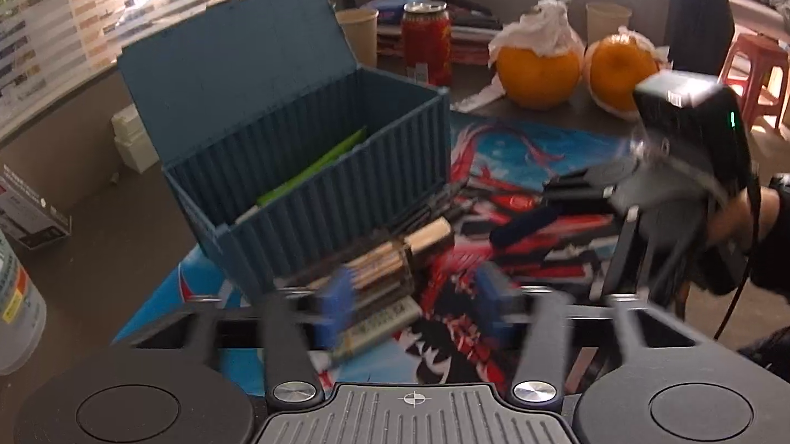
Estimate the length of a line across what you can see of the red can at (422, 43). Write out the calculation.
Actual size ≈ 6.1 cm
Edge pixels: (403, 44), (450, 43)
Apparent size = √((450 − 403)² + (44 − 43)²) = 47 px
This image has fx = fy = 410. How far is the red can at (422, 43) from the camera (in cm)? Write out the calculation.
Distance from the camera = focal length × actual size / apparent size = 410 × 6.1 / 47 = 53.2 cm
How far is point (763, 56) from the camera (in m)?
1.570
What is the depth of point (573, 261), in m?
0.301
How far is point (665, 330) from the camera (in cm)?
7.5
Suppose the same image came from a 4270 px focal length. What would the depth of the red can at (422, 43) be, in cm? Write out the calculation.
Distance from the camera = focal length × actual size / apparent size = 4270 × 6.1 / 47 = 554.2 cm
